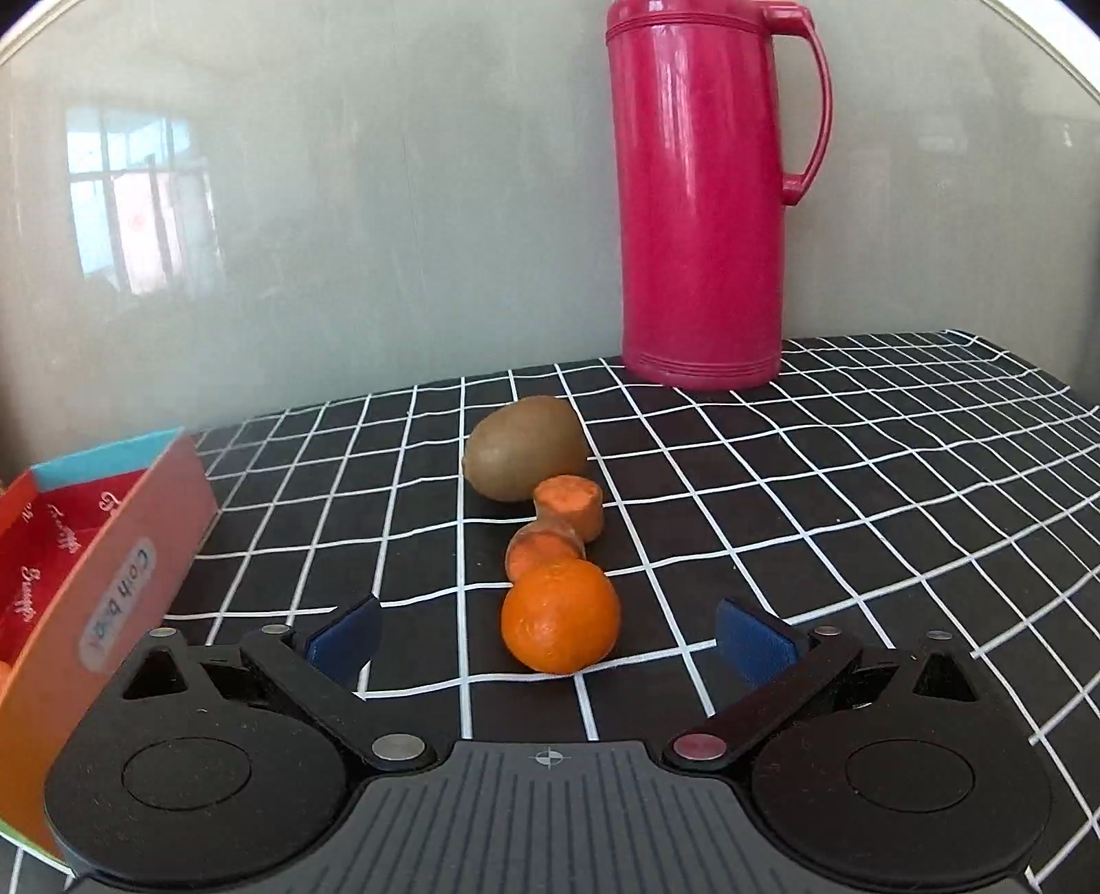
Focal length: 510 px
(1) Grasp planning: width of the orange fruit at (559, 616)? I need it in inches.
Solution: About 1.6 inches across.
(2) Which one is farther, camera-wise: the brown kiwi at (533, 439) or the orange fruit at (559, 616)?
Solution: The brown kiwi is the farther one.
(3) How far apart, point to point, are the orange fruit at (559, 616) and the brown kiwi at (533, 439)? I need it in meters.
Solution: Close to 0.102 meters.
